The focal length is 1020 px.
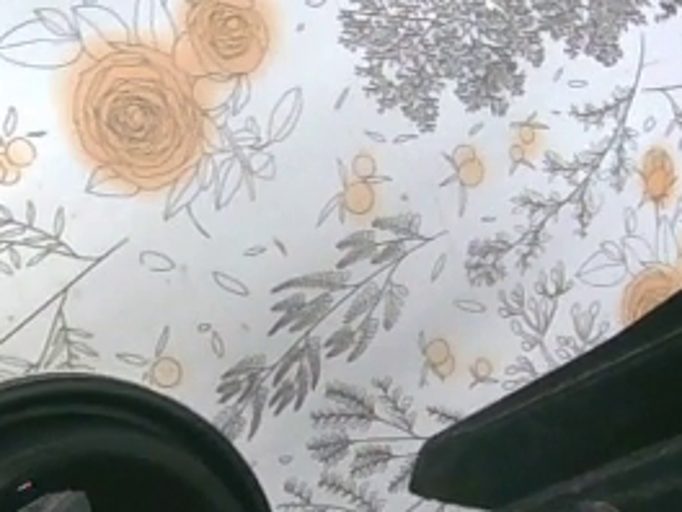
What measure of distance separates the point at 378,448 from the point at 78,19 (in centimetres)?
16.4

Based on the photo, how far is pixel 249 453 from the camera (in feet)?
1.040

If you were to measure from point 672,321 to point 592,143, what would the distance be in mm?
242

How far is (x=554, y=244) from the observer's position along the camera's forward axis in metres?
0.386

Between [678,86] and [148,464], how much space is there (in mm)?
312

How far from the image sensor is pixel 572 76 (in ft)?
1.307

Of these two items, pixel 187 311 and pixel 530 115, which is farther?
pixel 530 115

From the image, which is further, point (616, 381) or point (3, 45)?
point (3, 45)

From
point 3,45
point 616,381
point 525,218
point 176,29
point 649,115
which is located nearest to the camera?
point 616,381

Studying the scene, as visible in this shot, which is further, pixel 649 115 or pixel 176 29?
pixel 649 115

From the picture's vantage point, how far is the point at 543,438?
0.571 ft

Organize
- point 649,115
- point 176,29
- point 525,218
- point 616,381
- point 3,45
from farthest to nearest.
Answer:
point 649,115 > point 525,218 > point 176,29 > point 3,45 > point 616,381

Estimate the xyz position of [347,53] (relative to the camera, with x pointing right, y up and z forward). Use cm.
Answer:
(0.2, 6.6, 35.1)

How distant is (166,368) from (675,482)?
192mm

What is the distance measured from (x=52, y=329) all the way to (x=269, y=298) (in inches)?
2.76

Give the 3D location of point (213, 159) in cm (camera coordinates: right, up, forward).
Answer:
(-4.0, 2.9, 32.3)

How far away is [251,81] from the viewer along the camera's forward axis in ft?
1.092

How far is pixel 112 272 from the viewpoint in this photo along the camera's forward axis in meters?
0.303

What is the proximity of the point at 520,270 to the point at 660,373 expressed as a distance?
21.0cm

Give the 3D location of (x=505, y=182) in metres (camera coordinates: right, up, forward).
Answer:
(0.060, 0.026, 0.378)

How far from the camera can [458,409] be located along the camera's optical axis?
35.7cm

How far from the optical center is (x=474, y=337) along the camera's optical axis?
0.364m

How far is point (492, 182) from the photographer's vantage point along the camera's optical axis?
0.374 metres
